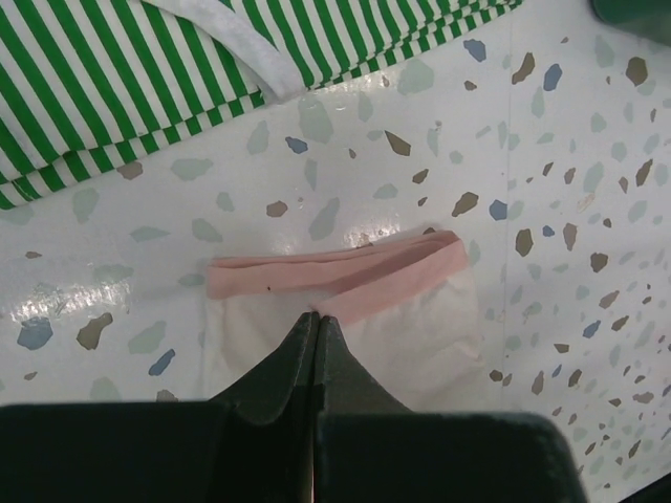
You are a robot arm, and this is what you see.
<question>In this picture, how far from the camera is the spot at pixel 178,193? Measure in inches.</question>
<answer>7.0</answer>
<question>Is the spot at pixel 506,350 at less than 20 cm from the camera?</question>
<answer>no</answer>
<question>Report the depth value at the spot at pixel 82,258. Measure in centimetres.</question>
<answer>17.2</answer>
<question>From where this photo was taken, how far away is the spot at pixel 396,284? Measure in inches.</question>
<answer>8.8</answer>
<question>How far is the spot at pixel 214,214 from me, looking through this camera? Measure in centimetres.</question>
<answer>18.7</answer>
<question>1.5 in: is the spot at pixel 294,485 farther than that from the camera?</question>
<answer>yes</answer>
